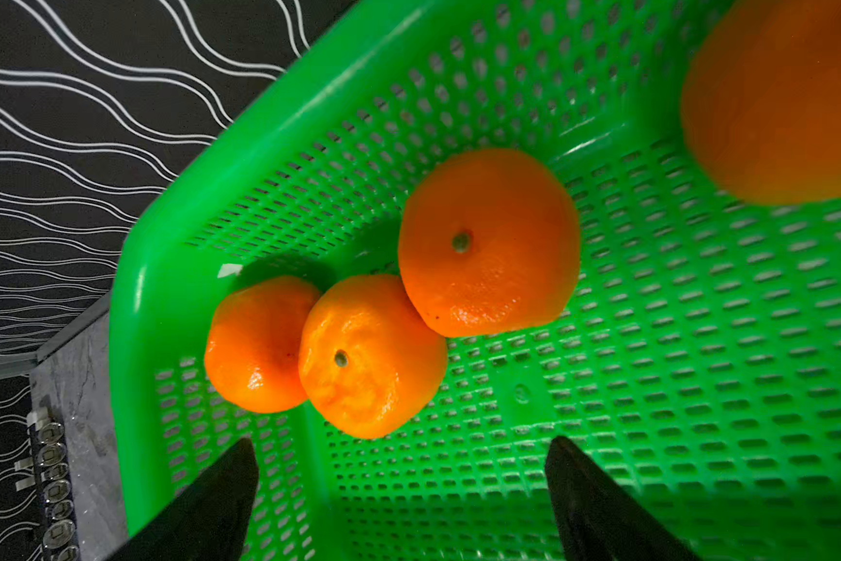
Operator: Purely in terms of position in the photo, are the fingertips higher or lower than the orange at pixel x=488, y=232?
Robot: lower
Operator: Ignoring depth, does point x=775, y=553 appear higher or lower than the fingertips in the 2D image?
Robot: lower
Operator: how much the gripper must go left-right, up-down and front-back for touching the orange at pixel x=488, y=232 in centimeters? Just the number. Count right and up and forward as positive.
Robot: +2.8, +4.9, +4.7
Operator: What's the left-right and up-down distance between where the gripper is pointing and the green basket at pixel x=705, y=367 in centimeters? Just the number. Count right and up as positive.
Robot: +11.6, +0.1
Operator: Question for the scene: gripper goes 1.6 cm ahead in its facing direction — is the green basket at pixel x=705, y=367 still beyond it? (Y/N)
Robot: Y
